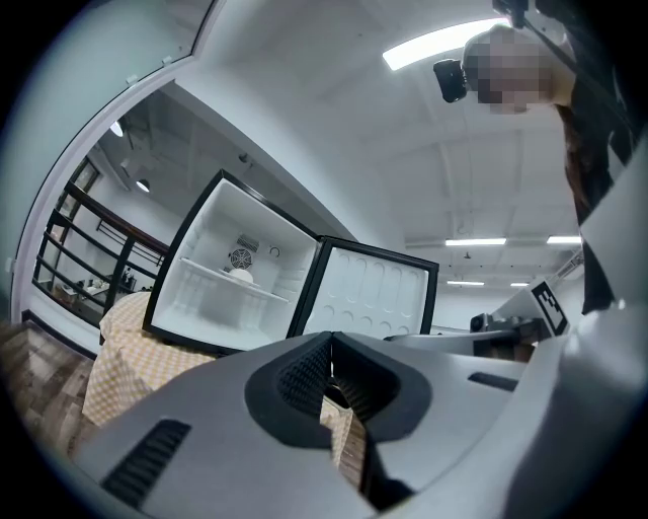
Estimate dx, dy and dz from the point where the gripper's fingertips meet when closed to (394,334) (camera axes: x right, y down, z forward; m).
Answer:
(0.194, 0.168, 0.295)

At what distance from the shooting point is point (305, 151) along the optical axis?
63.55 inches

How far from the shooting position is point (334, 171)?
78.04 inches

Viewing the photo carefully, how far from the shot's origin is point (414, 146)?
6.558 feet

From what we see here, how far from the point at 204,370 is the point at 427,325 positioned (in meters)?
0.521

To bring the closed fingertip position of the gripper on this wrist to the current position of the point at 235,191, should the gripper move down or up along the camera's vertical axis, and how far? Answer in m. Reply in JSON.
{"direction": "up", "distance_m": 0.245}

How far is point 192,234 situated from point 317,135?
2157 mm

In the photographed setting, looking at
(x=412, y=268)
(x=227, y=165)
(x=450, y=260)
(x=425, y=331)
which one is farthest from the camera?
(x=450, y=260)

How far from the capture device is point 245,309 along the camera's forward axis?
1.826 ft

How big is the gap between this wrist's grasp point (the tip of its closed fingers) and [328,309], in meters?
0.358

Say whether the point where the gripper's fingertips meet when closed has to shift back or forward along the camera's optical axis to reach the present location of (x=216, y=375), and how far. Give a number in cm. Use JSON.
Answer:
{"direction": "back", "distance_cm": 6.1}

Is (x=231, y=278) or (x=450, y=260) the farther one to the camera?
(x=450, y=260)

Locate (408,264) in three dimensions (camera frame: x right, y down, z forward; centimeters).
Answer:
(27.0, 1.6, 46.6)

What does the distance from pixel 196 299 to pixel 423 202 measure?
3.816 metres

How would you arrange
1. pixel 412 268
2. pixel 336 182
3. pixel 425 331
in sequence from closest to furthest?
pixel 425 331 → pixel 412 268 → pixel 336 182

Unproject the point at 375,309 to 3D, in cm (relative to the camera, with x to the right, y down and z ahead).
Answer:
(14.8, 15.3, 43.8)

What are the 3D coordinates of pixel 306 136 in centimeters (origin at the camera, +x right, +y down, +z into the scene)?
(-24.8, -154.7, 161.5)

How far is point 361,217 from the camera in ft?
8.065

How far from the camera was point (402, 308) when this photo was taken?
42.6 cm

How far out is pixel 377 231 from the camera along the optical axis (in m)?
2.832

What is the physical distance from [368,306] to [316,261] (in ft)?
0.729

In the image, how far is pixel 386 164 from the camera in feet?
8.158

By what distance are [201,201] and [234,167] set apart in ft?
9.836

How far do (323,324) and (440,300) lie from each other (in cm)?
604.6

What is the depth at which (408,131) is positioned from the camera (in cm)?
181.8

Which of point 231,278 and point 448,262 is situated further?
point 448,262
